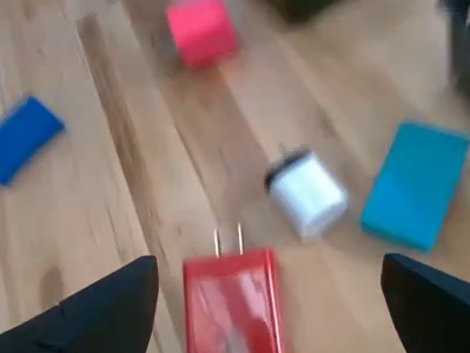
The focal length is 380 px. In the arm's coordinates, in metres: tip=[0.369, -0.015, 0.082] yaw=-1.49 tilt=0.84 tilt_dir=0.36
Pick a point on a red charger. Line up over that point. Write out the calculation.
Red charger: at (235, 312)
Where the gripper would land: (318, 318)
Error right in the picture ~ -0.034 m
Error up in the picture ~ 0.000 m
Picture right, in the arm's axes = (cos(yaw), sin(yaw)) = (cos(-1.49), sin(-1.49)) = (0.081, -0.997)
Picture up, in the arm's axes = (-sin(yaw), cos(yaw)) = (0.997, 0.081)
Move = error right * picture right + error up * picture up = -0.034 * (0.081, -0.997) + 0.000 * (0.997, 0.081) = (-0.003, 0.034) m
Goal = tip + move = (0.369, -0.015) + (-0.003, 0.034) = (0.366, 0.019) m
Distance to move = sqrt((-0.003)**2 + 0.034**2) = 0.034 m
Lined up before the move (within 0.02 m)? 0.034 >= 0.02, so no
